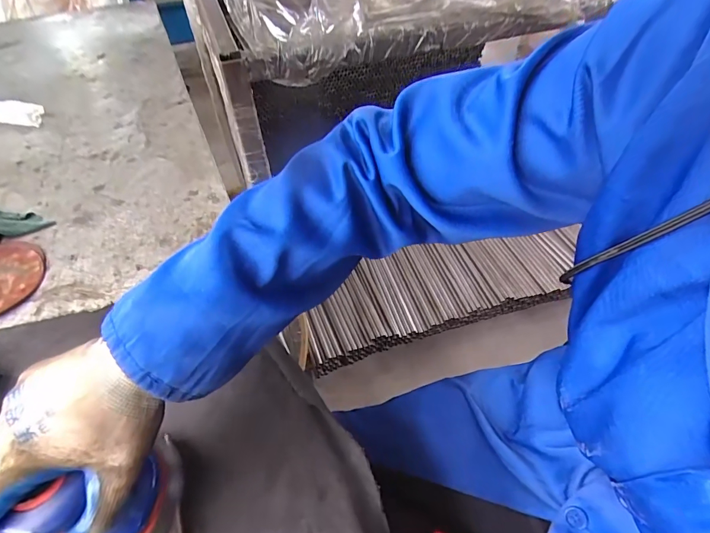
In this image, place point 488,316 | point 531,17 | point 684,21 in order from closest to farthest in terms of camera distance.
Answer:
1. point 684,21
2. point 531,17
3. point 488,316

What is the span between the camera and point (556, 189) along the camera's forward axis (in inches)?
10.68

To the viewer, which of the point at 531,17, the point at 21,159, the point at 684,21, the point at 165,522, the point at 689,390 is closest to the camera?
the point at 684,21

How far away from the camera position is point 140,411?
0.274m

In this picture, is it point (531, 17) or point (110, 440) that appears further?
point (531, 17)

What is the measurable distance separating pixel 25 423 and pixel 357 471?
24.3 cm

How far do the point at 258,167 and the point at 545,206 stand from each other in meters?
0.402

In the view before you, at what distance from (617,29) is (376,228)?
195mm

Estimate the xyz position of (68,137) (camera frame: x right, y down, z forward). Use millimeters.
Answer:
(-496, -223, 715)

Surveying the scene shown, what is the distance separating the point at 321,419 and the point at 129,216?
40.4 centimetres

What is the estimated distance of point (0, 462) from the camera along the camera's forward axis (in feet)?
0.793

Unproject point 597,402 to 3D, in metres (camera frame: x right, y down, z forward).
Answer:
(0.160, 0.090, 0.268)

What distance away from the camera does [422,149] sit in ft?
0.965

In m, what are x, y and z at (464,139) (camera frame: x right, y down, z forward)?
(0.074, -0.086, 0.276)

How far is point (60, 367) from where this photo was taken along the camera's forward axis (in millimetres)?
275

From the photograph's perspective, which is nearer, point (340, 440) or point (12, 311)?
point (340, 440)

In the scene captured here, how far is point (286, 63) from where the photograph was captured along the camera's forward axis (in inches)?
18.75

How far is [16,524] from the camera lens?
25.1cm

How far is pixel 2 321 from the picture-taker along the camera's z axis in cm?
46.4

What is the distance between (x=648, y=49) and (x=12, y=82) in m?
1.109

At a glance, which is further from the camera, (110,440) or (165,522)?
(165,522)

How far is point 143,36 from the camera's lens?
1006 mm

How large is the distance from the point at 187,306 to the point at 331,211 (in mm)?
120
